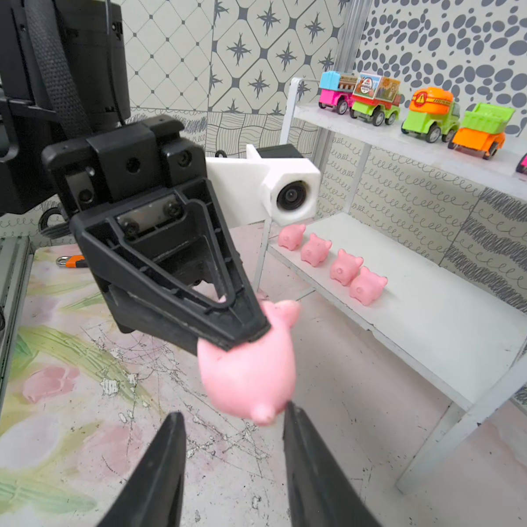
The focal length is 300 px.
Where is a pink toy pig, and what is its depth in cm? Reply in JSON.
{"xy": [248, 376], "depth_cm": 9.2}
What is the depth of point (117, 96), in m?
0.152
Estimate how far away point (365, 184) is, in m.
0.709
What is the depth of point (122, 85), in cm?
15.5
